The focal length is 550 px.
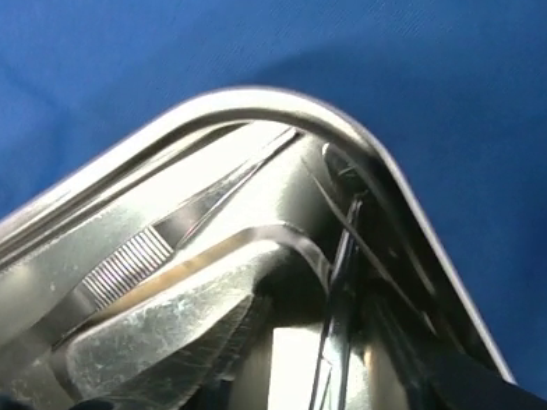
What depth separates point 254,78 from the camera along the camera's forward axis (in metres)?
0.13

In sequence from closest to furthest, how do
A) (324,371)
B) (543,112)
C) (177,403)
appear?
(177,403), (543,112), (324,371)

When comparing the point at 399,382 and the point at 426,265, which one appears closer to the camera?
the point at 399,382

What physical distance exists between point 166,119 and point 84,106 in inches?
0.94

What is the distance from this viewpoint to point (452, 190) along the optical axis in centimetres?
13.2

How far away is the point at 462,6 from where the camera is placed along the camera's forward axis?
120mm

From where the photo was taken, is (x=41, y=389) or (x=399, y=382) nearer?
(x=399, y=382)

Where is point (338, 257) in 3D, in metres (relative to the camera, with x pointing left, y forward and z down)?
(-0.016, 0.134, 0.013)

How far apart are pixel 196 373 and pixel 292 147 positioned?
0.193ft

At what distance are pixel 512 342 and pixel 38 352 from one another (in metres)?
0.13

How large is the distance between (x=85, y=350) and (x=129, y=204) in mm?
48

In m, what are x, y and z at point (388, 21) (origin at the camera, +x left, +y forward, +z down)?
(-0.026, 0.124, -0.041)

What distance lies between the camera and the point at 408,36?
124mm

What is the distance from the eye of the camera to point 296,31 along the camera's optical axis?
0.423 feet

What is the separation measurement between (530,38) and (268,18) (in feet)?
0.20

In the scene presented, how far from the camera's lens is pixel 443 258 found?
0.13m

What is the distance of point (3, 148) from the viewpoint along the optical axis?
0.499 feet

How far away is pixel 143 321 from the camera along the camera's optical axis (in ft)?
0.50

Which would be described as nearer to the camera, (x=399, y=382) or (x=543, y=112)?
(x=399, y=382)

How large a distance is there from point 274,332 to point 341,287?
0.077ft

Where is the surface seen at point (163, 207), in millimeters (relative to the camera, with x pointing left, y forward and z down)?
(27, 138, 1)

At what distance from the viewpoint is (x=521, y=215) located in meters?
0.13

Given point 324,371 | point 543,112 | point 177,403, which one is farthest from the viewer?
point 324,371
